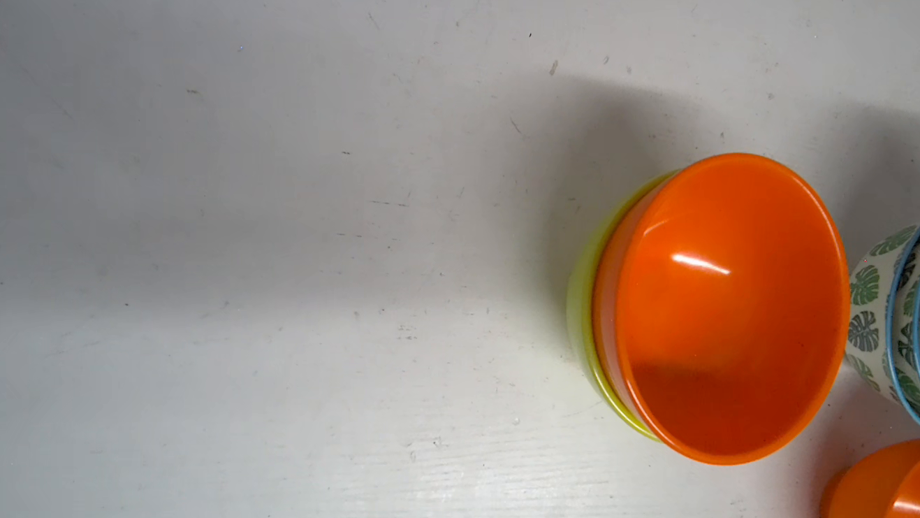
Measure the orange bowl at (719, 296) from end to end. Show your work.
Actual size ≈ 11.2 cm
Edges: (632, 207), (822, 403)
Apparent size = √((822 − 632)² + (403 − 207)²) = 273 px
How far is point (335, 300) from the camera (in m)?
0.214
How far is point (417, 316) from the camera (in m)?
0.225
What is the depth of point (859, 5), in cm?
28.8
